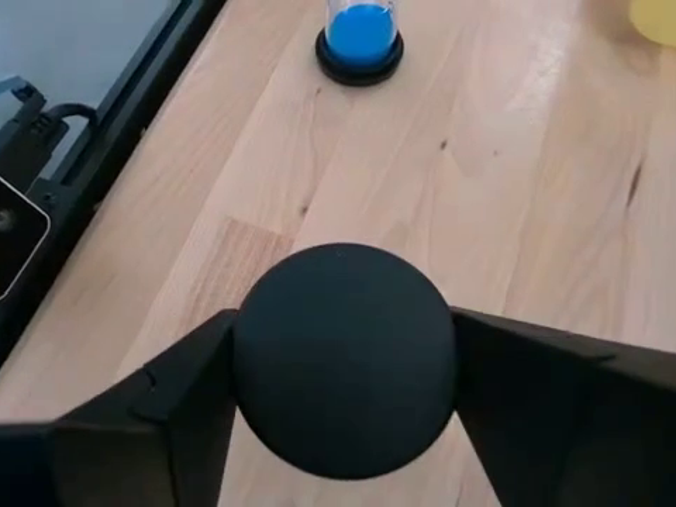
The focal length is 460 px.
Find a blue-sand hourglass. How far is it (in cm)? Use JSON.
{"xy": [361, 41], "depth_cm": 22.7}
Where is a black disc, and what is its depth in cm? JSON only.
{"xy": [345, 358], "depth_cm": 8.8}
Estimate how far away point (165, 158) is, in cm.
22.8
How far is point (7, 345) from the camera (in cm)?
19.9
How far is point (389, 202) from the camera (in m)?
0.21
